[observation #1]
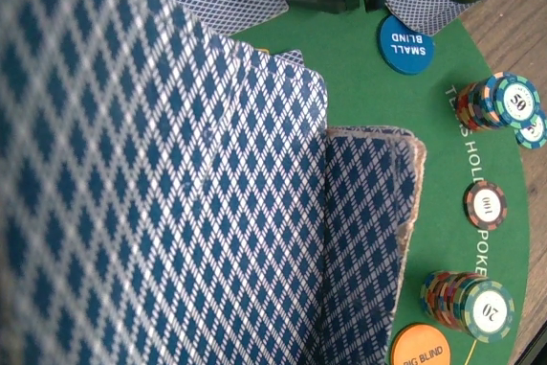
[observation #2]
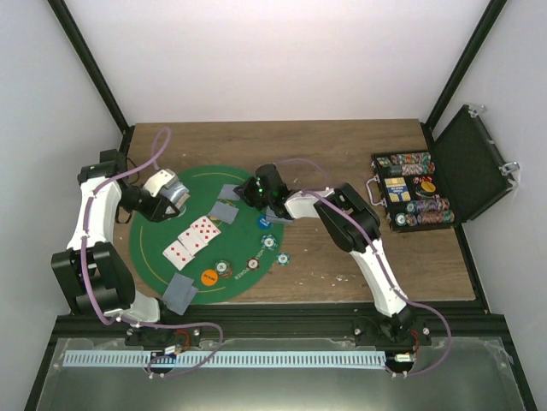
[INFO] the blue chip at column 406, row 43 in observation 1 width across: 4.9 centimeters
